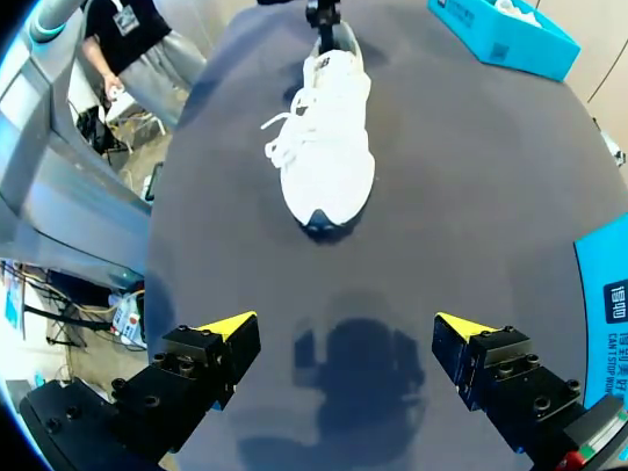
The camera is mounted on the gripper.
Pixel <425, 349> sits 0.218 m from the camera.
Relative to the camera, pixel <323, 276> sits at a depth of 0.263 m.
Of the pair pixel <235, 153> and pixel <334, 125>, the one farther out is pixel <235, 153>.
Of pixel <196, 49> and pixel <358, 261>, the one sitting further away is pixel <196, 49>.
